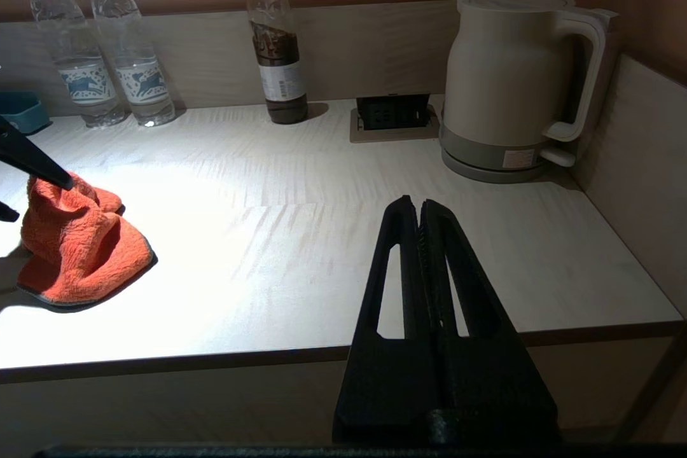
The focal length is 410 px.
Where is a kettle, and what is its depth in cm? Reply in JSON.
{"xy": [504, 131], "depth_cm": 45.4}
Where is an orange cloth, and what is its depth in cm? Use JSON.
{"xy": [91, 252], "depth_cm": 36.9}
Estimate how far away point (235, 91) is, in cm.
70.9
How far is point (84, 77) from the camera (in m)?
0.63
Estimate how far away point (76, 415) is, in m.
0.35
